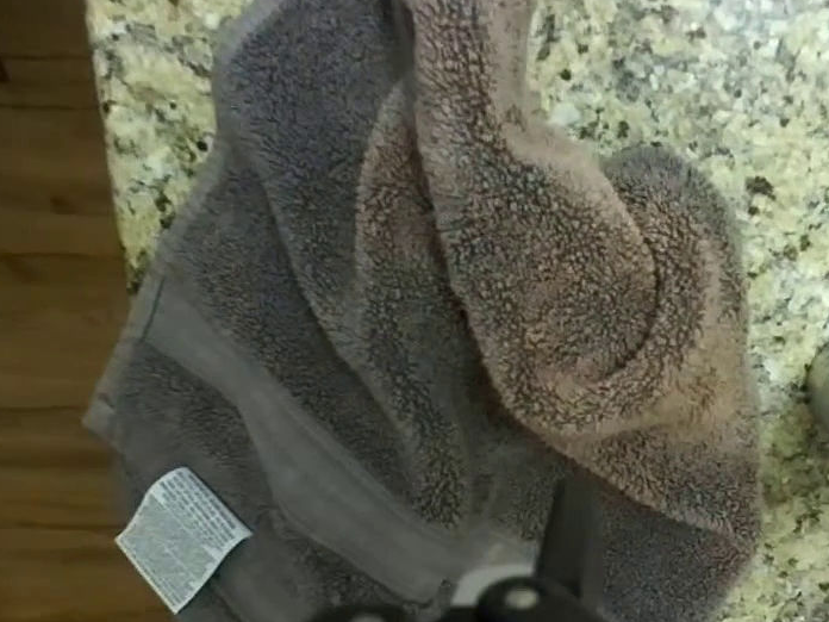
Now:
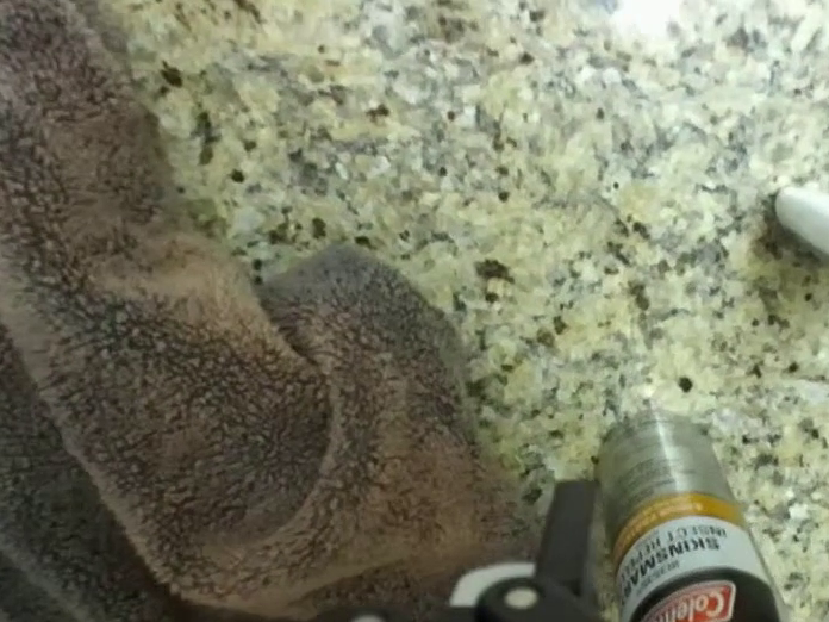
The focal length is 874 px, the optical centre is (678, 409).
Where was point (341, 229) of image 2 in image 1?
[641, 133]
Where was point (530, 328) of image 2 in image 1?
[779, 242]
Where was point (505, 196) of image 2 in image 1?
[785, 122]
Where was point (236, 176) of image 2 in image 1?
[564, 75]
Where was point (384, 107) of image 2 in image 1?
[702, 30]
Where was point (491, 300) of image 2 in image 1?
[752, 213]
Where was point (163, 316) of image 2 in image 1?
[558, 181]
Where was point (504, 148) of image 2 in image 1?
[794, 79]
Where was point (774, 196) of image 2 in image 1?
out of view
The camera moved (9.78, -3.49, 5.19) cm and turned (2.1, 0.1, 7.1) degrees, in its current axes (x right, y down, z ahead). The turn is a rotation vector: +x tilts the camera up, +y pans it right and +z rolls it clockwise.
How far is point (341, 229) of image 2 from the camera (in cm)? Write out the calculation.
In image 1: (641, 133)
Lens distortion: small
Corrected for the turn = (641, 133) rotated by (-2.1, -0.1, -7.1) degrees = (608, 174)
Disparity in x = 608 - 341 = 267 px
Pixels from centre = 608 - 678 = -70 px
Depth = (focal length × move right - pixels from centre × move ahead) / disparity = (874 × 9.78 - (-70) × 5.19) / 267 = (8547.72 - (-363.3)) / 267 = 8911.02 / 267 = 33.4 cm
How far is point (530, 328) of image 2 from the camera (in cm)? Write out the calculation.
In image 1: (779, 242)
Lens distortion: small
Corrected for the turn = (779, 242) rotated by (-2.1, -0.1, -7.1) degrees = (758, 264)
Disparity in x = 758 - 530 = 228 px
Pixels from centre = 758 - 678 = 80 px
Depth = (focal length × move right - pixels from centre × move ahead) / disparity = (874 × 9.78 - 80 × 5.19) / 228 = (8547.72 - 415.2) / 228 = 8132.52 / 228 = 35.7 cm
